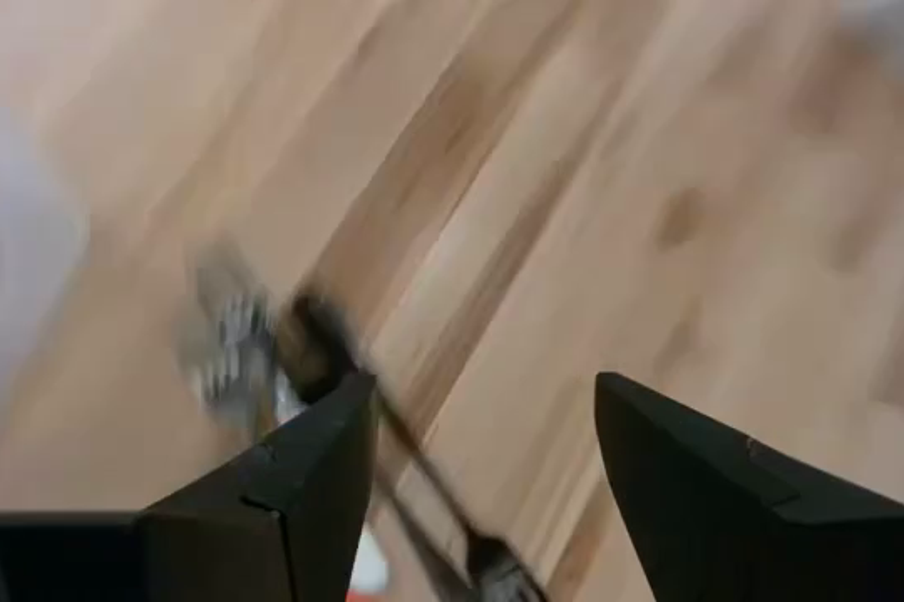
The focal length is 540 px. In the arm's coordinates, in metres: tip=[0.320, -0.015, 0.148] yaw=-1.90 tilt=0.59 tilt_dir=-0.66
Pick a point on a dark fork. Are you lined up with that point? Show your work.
Dark fork: at (503, 571)
Going straight down, the gripper lands at: (394, 412)
Offset right in the image ≈ 0.054 m
Offset up in the image ≈ -0.075 m
Image right, in the arm's axes = (cos(yaw), sin(yaw)) = (cos(-1.90), sin(-1.90)) = (-0.323, -0.946)
Image up, in the arm's axes = (-sin(yaw), cos(yaw)) = (0.946, -0.323)
Move = offset right · image right + offset up · image up = 0.054 · (-0.323, -0.946) + (-0.075) · (0.946, -0.323) = (-0.088, -0.027) m
Target = tip + move = (0.320, -0.015) + (-0.088, -0.027) = (0.232, -0.042) m
Distance to move = √((-0.088)² + (-0.027)²) = 0.092 m
Lined up (within 0.02 m)? 0.092 ≥ 0.02, so no
